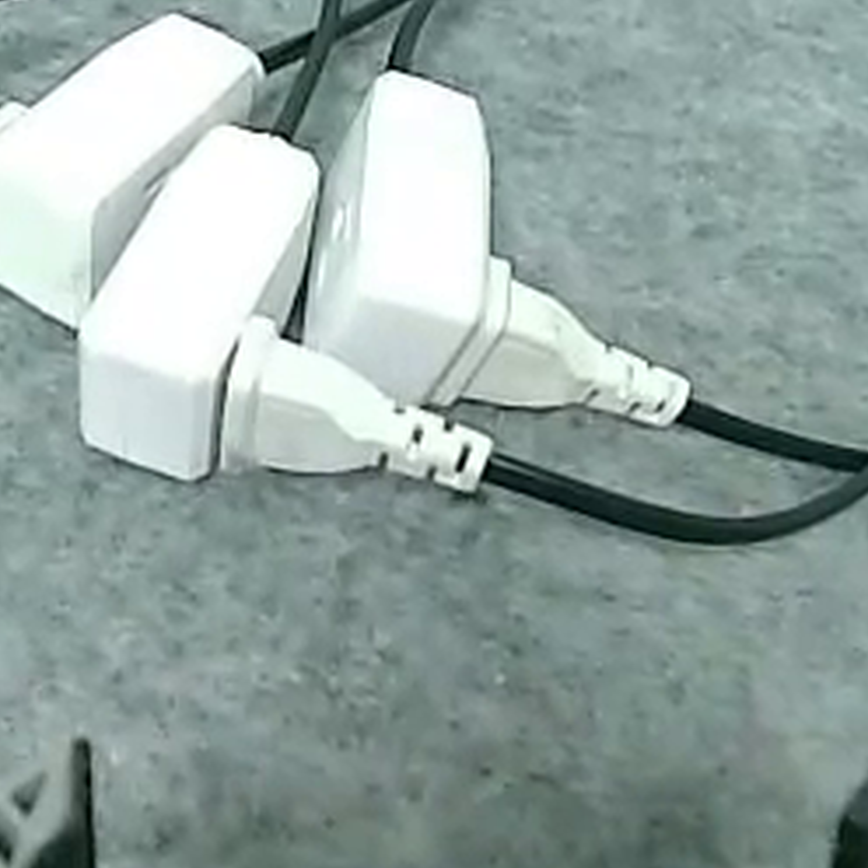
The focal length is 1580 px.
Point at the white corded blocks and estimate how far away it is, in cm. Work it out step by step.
Location: (197, 278)
Opposite edges: (120, 455), (268, 142)
Size in the image = sqrt((268 - 120)^2 + (455 - 142)^2) = 346 px
True size ≈ 4.5 cm
Depth = focal length * true size / size in the image = 1580 * 4.5 / 346 = 20.5 cm
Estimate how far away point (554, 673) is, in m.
0.20
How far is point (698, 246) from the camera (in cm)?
23.9
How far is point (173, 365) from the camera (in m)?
0.19
